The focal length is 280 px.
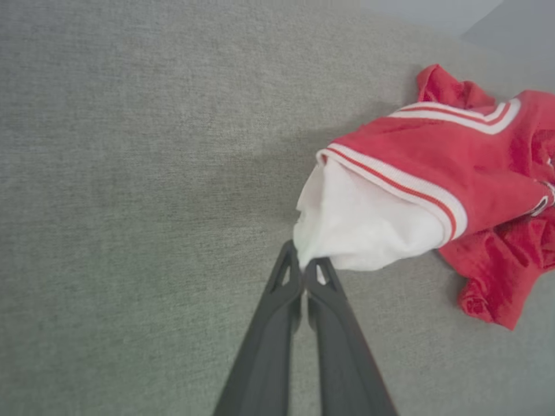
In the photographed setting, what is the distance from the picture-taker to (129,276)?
0.16 metres

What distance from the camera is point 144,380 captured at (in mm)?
154

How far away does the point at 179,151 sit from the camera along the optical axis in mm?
176

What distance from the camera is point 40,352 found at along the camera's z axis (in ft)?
0.47

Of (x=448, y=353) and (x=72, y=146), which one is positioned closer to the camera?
(x=72, y=146)

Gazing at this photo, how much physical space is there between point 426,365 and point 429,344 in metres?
0.02

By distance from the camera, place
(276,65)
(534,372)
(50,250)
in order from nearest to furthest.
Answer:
(50,250) → (276,65) → (534,372)

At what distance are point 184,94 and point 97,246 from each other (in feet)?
0.33

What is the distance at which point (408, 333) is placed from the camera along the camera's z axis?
0.679 feet

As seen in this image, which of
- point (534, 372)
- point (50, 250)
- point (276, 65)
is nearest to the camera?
point (50, 250)

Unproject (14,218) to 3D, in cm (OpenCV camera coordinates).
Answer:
(-12.7, 0.5, 14.5)

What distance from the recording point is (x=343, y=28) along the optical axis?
238 mm

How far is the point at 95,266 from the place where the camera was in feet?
0.51

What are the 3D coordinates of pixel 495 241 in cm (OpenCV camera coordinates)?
(16.6, 2.6, 20.0)

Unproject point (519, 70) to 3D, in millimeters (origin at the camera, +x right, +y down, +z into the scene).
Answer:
(319, -182, 330)

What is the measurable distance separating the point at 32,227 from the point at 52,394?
0.08 metres

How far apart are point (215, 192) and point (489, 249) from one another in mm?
208

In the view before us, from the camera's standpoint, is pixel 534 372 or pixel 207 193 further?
pixel 534 372

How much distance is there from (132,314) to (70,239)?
0.162ft

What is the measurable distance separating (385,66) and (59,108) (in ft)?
0.80

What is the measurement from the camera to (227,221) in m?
0.18

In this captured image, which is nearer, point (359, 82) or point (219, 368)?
point (219, 368)

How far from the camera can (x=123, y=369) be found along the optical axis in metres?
0.15
